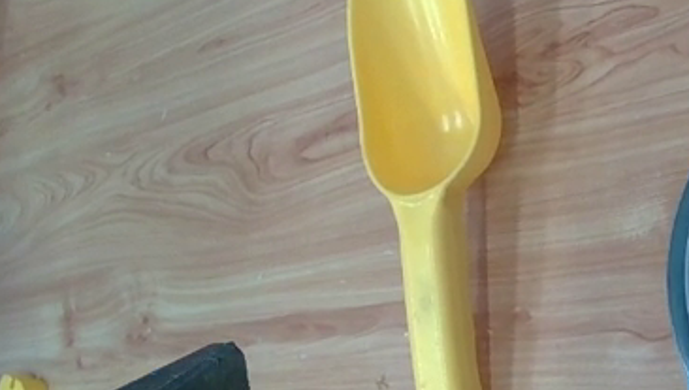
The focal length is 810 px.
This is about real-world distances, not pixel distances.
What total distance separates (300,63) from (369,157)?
0.431ft

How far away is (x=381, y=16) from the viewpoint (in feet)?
1.156

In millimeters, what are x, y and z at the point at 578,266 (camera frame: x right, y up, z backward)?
(93, -28, -311)

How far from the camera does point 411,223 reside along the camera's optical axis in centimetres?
32.4

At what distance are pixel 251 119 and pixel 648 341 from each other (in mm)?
275

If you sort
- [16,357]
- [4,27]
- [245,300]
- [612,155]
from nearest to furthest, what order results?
1. [612,155]
2. [245,300]
3. [16,357]
4. [4,27]

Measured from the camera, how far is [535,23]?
1.148ft

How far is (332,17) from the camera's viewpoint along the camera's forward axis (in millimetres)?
449

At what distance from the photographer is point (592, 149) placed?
0.317m

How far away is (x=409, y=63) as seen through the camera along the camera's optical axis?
0.352 m

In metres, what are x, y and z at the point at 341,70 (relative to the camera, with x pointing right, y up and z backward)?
(0.001, 0.064, -0.436)

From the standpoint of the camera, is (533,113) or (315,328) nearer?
(533,113)

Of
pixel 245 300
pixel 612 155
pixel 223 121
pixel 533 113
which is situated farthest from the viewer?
pixel 223 121

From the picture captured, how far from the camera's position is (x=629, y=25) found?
0.315 meters

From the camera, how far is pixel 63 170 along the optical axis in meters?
0.632

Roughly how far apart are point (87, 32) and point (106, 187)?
12.7 cm

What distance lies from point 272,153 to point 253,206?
0.102 feet

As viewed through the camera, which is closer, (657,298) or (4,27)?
(657,298)

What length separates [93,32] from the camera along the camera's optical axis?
63.4 centimetres

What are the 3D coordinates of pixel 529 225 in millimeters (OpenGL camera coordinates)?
(78, -12, -332)

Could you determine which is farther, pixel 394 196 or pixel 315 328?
pixel 315 328

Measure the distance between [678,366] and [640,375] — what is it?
16 millimetres
